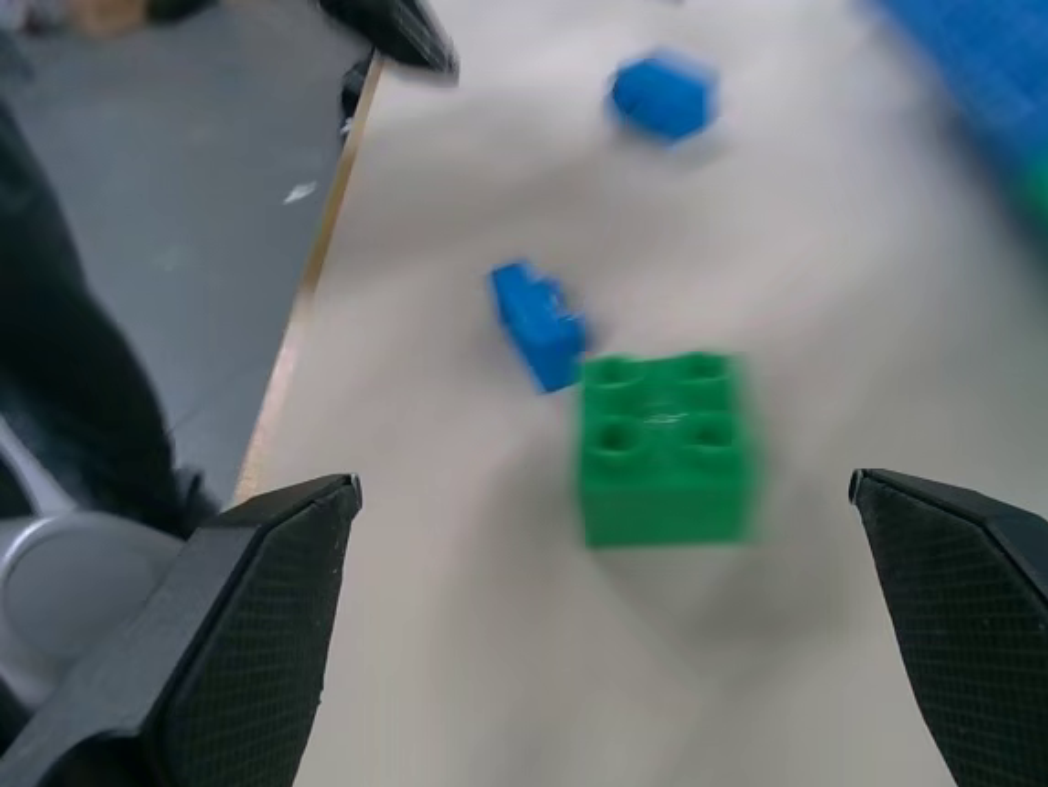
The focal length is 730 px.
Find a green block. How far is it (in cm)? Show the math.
Pixel: (666, 445)
Opposite edges: (662, 360), (666, 545)
Apparent span = sqrt((666 - 662)^2 + (545 - 360)^2) = 185 px
Real span: about 3.7 cm
Distance from the camera = focal length * real span / apparent span = 730 * 3.7 / 185 = 14.6 cm
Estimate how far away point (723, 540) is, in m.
0.141
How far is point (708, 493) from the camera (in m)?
0.130
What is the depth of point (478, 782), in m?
0.117
